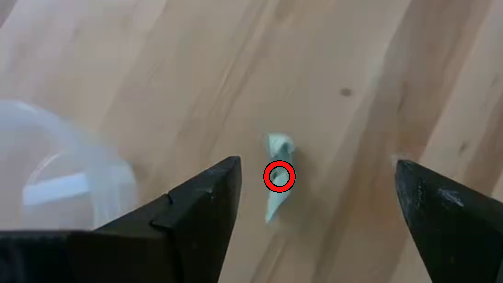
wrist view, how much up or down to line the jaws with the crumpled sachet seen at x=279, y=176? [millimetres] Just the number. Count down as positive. 32
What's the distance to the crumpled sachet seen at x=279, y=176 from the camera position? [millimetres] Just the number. 170
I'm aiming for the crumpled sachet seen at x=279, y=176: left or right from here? left
